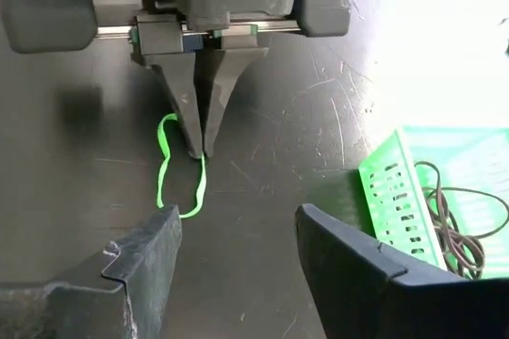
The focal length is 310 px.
Which way is the green basket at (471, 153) from the gripper, left or right? Tell me briefly.
It's right for the green basket.
how far till the fingertips are even with the green basket
Tell me briefly.
Something like 131 mm.
